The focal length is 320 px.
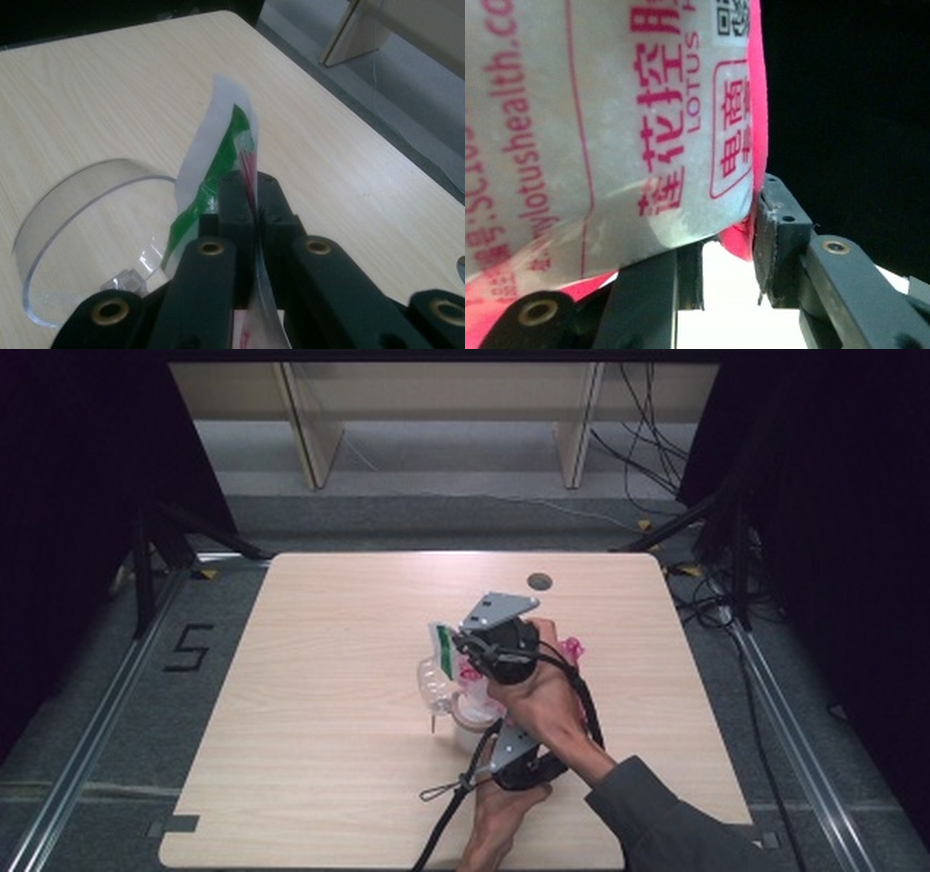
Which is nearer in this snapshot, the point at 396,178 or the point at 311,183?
the point at 311,183

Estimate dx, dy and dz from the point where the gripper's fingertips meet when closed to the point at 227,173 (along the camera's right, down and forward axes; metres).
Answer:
(-0.004, -0.007, 0.004)

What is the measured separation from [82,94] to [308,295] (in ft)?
1.264

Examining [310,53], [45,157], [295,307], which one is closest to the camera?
[295,307]

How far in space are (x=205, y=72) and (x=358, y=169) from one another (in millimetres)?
247

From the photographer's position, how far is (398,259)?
1.140 feet

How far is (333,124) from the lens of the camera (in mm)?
457

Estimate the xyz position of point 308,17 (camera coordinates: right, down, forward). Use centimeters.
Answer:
(50.8, -104.9, 214.5)

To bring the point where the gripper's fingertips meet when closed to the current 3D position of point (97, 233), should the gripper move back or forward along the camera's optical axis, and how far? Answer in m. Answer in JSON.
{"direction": "forward", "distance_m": 0.166}

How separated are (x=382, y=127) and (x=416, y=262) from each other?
146.4 centimetres

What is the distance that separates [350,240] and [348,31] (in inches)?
63.18

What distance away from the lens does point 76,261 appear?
0.260 metres

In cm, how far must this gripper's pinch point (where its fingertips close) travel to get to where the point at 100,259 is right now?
20.4

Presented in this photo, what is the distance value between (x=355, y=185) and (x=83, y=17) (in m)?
0.555

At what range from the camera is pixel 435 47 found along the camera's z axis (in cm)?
144.0

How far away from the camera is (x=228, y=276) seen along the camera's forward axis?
0.061 metres

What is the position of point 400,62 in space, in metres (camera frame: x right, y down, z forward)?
(1.085, -0.731, 2.105)

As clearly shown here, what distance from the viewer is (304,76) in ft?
1.680

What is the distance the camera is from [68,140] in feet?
1.075

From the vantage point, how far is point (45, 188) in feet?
0.951

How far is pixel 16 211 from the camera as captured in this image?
0.271 meters

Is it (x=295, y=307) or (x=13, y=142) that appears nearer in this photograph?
(x=295, y=307)

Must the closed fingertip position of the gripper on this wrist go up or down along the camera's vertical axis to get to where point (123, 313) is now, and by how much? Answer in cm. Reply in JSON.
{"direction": "down", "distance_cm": 1.8}

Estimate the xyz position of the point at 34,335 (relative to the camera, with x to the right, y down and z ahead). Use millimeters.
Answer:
(-146, 118, 223)

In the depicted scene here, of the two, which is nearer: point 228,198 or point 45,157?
point 228,198

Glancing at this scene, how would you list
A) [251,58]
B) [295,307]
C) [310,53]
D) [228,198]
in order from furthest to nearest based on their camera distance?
[310,53], [251,58], [228,198], [295,307]

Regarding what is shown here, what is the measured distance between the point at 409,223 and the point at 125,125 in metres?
0.350
